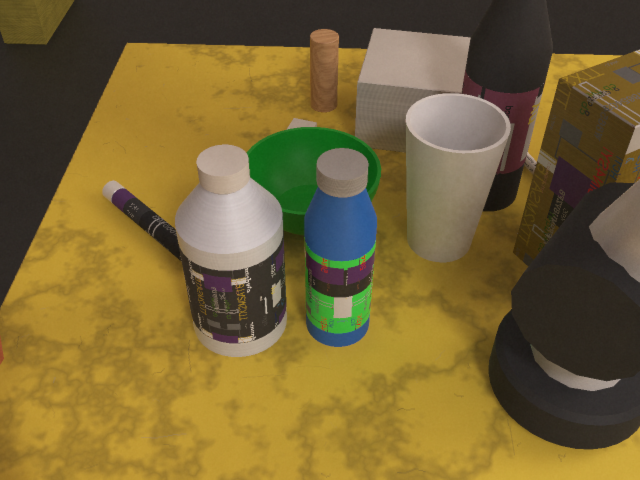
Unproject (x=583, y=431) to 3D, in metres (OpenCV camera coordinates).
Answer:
(0.156, 0.113, 0.429)

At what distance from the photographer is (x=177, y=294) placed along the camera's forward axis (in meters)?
0.54

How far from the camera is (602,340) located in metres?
0.38

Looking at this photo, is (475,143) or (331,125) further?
(331,125)

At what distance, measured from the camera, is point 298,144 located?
616 millimetres

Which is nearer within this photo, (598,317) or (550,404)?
(598,317)

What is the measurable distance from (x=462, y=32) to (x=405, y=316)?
201.2 cm

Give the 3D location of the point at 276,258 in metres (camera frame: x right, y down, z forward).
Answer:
(-0.027, 0.012, 0.455)

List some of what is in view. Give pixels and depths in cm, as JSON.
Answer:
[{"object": "marker", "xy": [143, 216], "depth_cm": 57.6}]

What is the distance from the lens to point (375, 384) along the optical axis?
0.48m

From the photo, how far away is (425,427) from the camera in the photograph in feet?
1.50

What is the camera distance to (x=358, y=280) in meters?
0.46

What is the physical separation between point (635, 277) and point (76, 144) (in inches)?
69.40

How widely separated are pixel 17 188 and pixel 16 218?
0.373 ft

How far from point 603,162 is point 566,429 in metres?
0.17

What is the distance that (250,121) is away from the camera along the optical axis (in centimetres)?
69.8

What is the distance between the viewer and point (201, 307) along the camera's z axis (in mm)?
470
